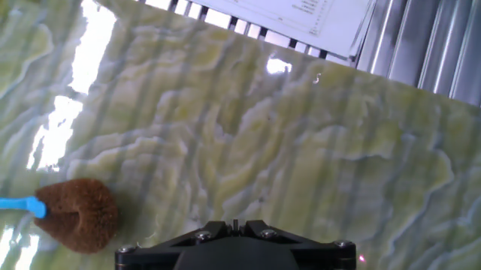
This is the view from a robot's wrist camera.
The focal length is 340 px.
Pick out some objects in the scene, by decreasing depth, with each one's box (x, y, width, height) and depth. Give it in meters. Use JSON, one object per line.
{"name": "white paper sheet", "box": [193, 0, 177, 57], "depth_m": 0.426}
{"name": "brown scrub brush", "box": [35, 178, 83, 76], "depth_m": 0.362}

